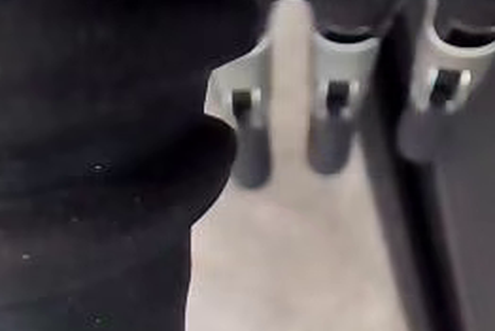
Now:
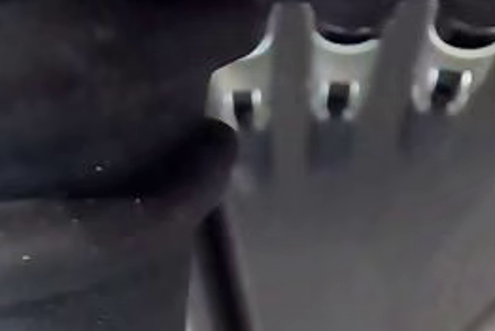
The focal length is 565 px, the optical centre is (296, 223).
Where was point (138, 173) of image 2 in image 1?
on the gripper
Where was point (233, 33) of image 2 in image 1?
on the gripper
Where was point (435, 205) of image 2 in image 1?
out of view
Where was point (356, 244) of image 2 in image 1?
out of view
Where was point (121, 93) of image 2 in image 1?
on the gripper
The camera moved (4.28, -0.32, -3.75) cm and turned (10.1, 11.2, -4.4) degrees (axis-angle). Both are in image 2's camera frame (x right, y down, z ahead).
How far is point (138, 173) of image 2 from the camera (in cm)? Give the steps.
Match in image 1: it moves with the camera, so can't triangulate
Depth ~ 6.0 cm
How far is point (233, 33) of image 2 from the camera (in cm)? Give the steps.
Match in image 1: it moves with the camera, so can't triangulate
Depth ~ 6.4 cm
